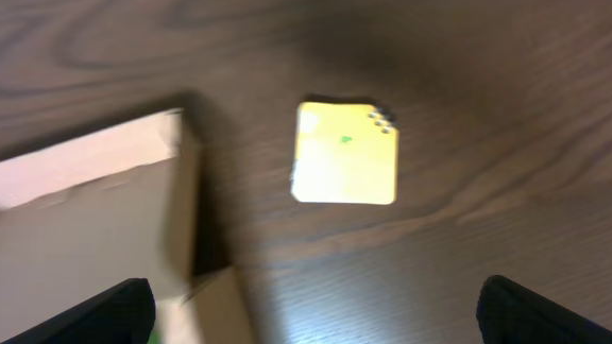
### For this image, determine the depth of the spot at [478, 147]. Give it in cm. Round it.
roughly 29cm

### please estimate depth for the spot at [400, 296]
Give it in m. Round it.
roughly 0.28m

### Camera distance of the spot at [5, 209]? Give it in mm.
roughly 306mm

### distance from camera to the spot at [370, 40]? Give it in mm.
roughly 296mm

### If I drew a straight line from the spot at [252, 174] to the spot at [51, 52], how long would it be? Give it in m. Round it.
roughly 0.21m

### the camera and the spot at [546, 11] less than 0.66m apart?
yes

